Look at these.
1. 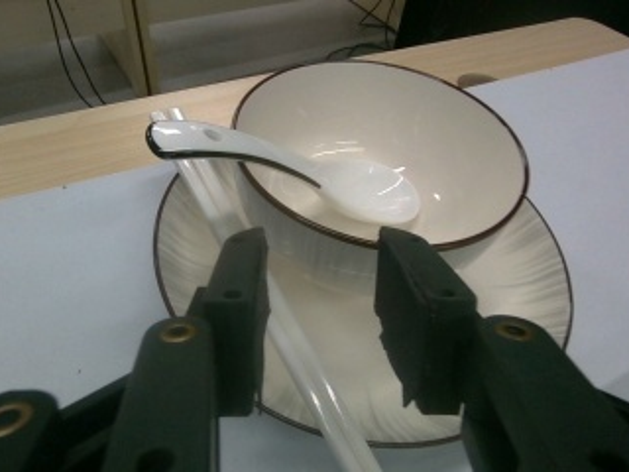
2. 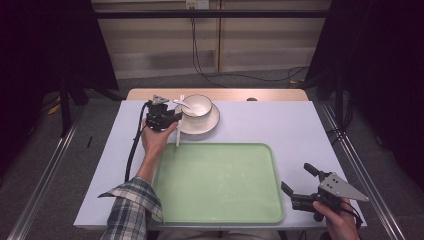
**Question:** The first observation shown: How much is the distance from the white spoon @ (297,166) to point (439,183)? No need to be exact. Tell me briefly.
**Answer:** From the white spoon @ (297,166) to point (439,183) it is 8 centimeters.

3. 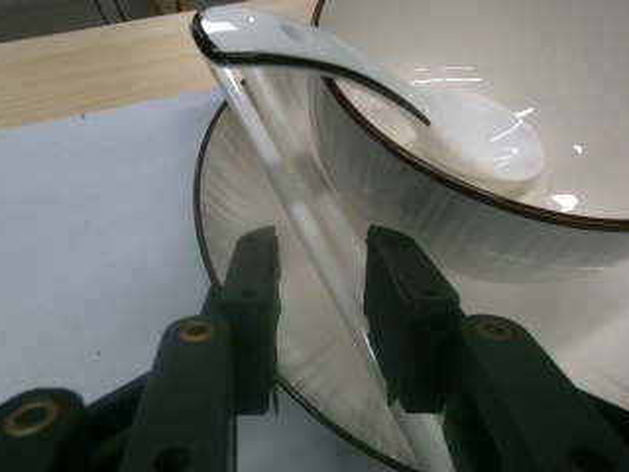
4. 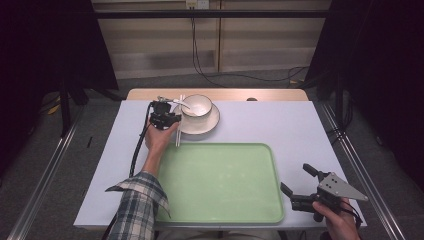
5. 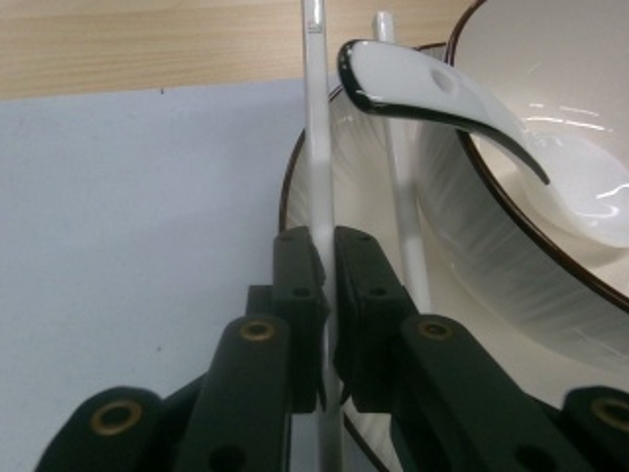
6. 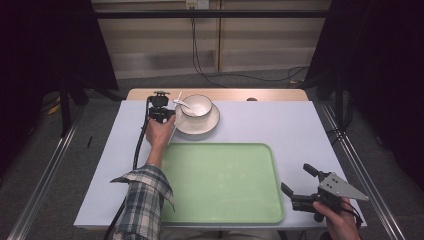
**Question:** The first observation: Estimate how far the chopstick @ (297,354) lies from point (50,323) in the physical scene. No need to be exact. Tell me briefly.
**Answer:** Going straight from point (50,323) to the chopstick @ (297,354) covers 11 centimeters.

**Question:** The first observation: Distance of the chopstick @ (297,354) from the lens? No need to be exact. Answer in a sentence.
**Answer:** The camera's distance to the chopstick @ (297,354) comes out to 15 centimeters.

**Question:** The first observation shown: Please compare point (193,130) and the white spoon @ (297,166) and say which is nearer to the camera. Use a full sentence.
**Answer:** Of point (193,130) and the white spoon @ (297,166), the lower depth value goes to point (193,130).

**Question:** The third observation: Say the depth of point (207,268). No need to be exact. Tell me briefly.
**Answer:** Point (207,268) sits 10 centimeters from the camera.

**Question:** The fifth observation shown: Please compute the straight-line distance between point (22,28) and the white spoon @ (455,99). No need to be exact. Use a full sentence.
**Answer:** The real-world distance between point (22,28) and the white spoon @ (455,99) is approximately 24 centimeters.

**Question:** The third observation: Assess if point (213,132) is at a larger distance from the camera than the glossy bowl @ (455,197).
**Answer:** Yes.

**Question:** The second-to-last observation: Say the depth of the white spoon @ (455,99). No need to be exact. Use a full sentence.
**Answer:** As far as I can tell, the white spoon @ (455,99) is 9 centimeters from the camera.

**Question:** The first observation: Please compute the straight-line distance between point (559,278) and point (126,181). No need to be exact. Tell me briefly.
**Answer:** From point (559,278) to point (126,181) it is 22 centimeters.

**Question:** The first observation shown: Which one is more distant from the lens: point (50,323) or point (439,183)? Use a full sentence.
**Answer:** In terms of distance to the camera, between point (50,323) and point (439,183) the larger belongs to point (439,183).

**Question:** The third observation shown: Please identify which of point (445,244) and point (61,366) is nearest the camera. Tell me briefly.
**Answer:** Depth-wise, of point (445,244) and point (61,366), the nearer is point (445,244).

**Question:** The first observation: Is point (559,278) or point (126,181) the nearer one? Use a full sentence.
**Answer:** For point (559,278) versus point (126,181), closer to the camera is point (559,278).

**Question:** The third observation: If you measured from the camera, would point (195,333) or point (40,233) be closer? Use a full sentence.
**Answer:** Between point (195,333) and point (40,233), the one more in the foreground is point (195,333).

